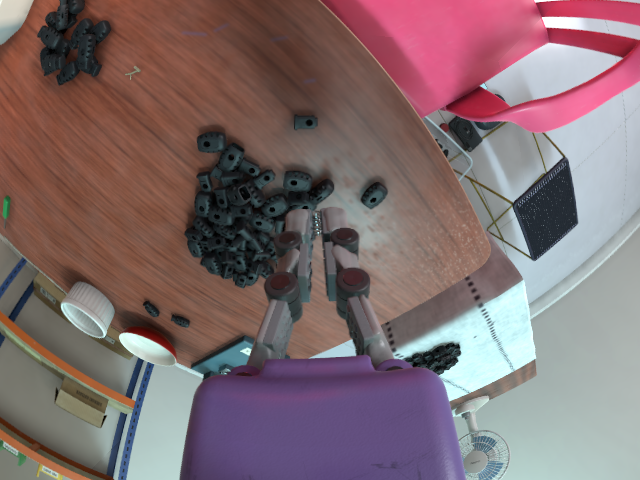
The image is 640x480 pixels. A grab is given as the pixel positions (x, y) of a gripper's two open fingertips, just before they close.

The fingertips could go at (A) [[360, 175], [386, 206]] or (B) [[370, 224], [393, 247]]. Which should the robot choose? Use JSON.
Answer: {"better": "A", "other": "misses"}

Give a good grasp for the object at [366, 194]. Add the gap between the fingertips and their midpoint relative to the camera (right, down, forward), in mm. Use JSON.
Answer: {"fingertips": [[358, 178], [387, 205]], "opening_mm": 37, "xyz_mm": [45, -40, 215]}

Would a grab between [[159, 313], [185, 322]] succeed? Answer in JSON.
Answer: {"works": false, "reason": "finger_hits_object"}

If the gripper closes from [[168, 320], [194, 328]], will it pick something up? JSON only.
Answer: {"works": false, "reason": "misses"}

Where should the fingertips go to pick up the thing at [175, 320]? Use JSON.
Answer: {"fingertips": [[168, 313], [195, 323]]}

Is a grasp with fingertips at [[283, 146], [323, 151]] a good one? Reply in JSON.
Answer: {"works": false, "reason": "misses"}

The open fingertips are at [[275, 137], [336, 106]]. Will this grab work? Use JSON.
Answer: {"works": true}

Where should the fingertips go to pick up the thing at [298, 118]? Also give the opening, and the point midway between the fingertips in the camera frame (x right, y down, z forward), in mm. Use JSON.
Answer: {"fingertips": [[305, 99], [305, 141]], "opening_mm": 32, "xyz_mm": [-11, -86, 177]}

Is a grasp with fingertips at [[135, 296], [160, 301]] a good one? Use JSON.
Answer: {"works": false, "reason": "slips"}

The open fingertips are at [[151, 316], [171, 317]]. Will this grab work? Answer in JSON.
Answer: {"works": false, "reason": "misses"}

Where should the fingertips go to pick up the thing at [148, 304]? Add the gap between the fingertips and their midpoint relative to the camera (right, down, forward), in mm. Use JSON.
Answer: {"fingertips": [[140, 304], [164, 308]], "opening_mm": 44, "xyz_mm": [-236, 94, 311]}

